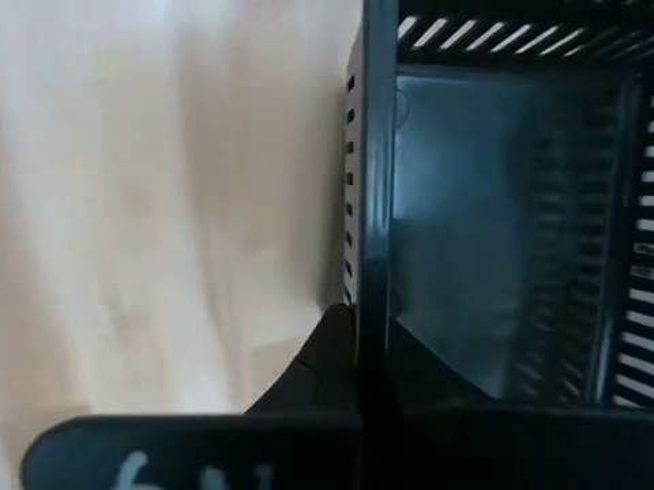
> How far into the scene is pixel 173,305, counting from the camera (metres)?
0.229
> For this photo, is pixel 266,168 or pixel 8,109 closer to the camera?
pixel 8,109
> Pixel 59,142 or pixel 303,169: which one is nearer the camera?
pixel 59,142
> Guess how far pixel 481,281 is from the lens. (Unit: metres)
0.207
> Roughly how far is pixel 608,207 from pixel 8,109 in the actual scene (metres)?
0.259
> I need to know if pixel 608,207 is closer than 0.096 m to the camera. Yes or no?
no
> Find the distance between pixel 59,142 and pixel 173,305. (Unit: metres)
0.097
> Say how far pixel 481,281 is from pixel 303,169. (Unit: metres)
0.105
